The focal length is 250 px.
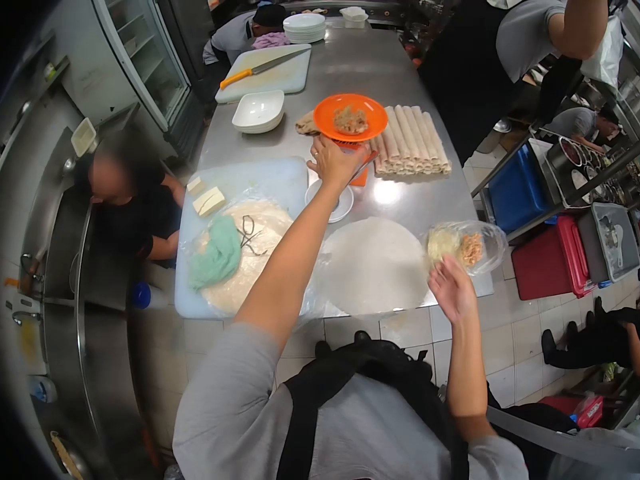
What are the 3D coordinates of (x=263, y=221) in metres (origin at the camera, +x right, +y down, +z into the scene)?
(-0.128, -0.040, 0.538)

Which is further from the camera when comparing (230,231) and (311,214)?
(230,231)

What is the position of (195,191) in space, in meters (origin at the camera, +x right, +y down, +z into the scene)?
(-0.335, -0.127, 0.583)

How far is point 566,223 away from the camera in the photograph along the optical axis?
78.2 cm

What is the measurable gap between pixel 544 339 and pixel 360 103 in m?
1.95

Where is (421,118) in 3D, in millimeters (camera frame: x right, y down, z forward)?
(284, -354, 603)

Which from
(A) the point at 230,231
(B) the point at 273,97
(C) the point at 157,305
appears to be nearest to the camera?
(A) the point at 230,231

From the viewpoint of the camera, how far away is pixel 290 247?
0.37 m

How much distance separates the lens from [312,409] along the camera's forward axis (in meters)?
0.22

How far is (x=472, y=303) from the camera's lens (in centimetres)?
33.3

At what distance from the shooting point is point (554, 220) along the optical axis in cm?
84.4

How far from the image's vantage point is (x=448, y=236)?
482 millimetres

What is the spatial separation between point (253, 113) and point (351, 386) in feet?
2.42

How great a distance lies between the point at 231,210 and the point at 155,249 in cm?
62.5

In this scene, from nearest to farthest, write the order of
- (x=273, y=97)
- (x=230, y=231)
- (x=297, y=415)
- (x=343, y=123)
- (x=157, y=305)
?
(x=297, y=415), (x=343, y=123), (x=230, y=231), (x=273, y=97), (x=157, y=305)

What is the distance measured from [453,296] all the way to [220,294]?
459 mm

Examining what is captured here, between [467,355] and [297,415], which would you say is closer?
[297,415]

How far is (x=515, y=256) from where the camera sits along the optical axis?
4.349 feet

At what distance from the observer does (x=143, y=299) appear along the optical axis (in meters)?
1.20

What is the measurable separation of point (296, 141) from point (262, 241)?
32.2 cm

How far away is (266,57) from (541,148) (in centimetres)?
132.4

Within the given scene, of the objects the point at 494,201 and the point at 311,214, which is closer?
the point at 311,214

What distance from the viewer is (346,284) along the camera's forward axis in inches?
20.16
